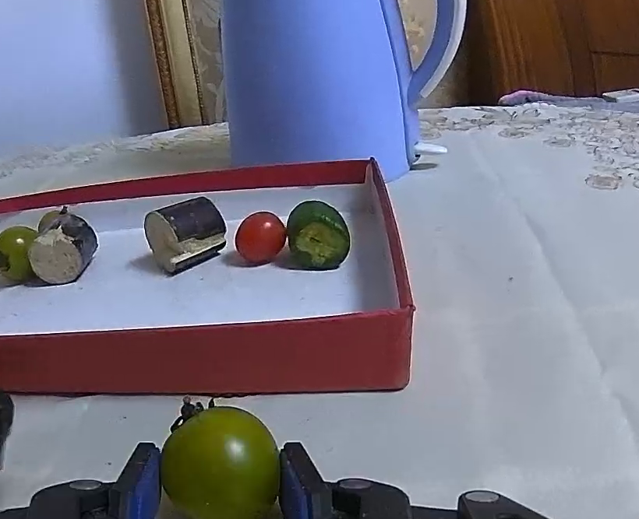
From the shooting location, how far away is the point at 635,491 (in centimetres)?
15.2

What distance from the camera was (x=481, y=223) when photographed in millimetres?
350

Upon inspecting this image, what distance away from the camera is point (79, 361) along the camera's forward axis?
8.12 inches

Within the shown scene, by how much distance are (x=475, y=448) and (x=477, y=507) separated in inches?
3.86

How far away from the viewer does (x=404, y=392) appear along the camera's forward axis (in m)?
0.210

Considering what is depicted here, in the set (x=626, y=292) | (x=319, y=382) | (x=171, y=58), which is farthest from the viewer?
(x=171, y=58)

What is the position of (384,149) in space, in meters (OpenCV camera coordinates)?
(0.051, -0.084, 0.439)

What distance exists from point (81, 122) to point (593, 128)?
0.936 m

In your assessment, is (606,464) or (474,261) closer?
(606,464)

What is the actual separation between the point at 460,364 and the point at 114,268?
0.679ft

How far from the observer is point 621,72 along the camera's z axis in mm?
1162

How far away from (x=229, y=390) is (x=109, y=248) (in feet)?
0.605

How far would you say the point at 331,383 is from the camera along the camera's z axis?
210mm

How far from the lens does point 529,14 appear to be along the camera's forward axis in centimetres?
108.4

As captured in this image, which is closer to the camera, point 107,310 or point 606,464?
point 606,464

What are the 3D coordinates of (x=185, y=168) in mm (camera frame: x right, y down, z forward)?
(-122, -85, 524)

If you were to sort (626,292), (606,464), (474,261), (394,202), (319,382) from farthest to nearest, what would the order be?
(394,202), (474,261), (626,292), (319,382), (606,464)

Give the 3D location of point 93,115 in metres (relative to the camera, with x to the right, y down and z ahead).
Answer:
(-0.443, -0.300, 1.089)

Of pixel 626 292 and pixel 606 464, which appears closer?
pixel 606 464

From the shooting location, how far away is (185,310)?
27.4 cm

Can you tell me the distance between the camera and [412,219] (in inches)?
14.32

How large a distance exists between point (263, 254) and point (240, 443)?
183 mm

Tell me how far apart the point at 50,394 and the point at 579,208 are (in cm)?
33.7
